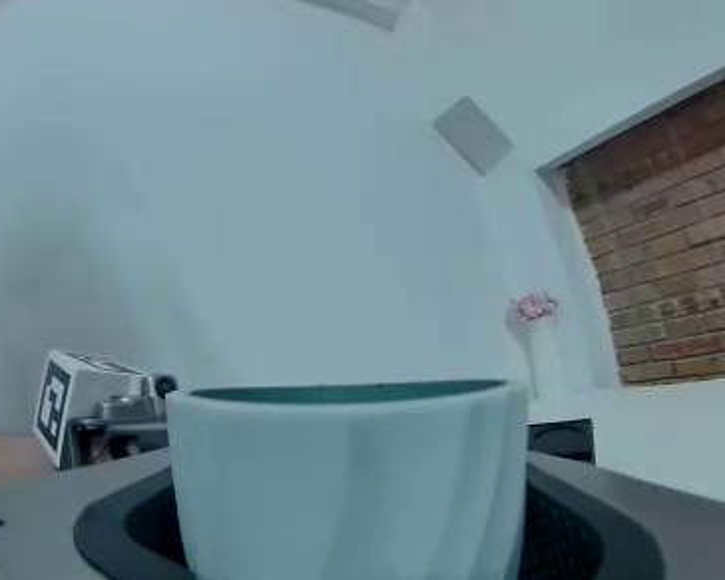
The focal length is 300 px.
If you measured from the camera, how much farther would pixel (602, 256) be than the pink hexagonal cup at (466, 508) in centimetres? I can't spot any pink hexagonal cup.
I'd like the distance from the camera to pixel (548, 136). Report lengths in centimetres. About 69.5 cm from the camera.
Point to an upright teal cup. (349, 543)
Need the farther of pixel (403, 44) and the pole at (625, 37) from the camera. I can't tell, because I don't see any pole.
